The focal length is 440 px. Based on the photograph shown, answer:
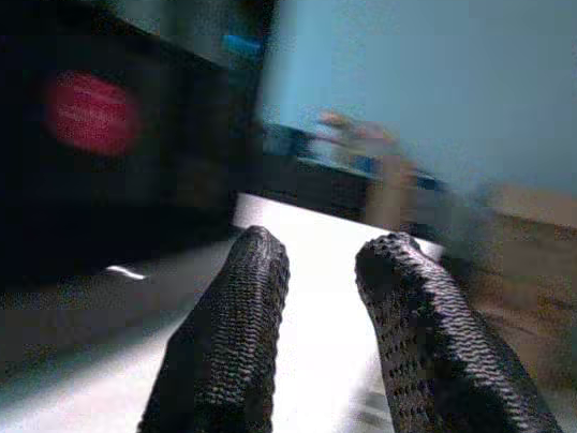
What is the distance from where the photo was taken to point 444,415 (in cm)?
6.0

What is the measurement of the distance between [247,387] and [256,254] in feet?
0.100

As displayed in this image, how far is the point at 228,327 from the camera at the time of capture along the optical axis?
6.5cm

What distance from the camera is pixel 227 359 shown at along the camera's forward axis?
0.200ft

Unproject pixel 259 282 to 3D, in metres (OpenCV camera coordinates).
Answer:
(-0.005, 0.012, 0.077)

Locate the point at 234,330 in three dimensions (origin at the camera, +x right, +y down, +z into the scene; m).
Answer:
(-0.008, 0.017, 0.065)

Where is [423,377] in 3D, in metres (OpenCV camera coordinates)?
(0.021, 0.025, 0.065)

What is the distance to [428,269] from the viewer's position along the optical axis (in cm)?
7.7

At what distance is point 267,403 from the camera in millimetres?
65

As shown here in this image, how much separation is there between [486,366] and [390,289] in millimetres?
27

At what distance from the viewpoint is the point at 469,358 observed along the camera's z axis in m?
0.059

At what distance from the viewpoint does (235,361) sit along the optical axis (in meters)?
0.061

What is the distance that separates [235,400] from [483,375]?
1.31 inches

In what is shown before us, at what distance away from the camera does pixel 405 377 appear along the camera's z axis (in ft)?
0.237

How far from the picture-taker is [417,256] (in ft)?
0.274
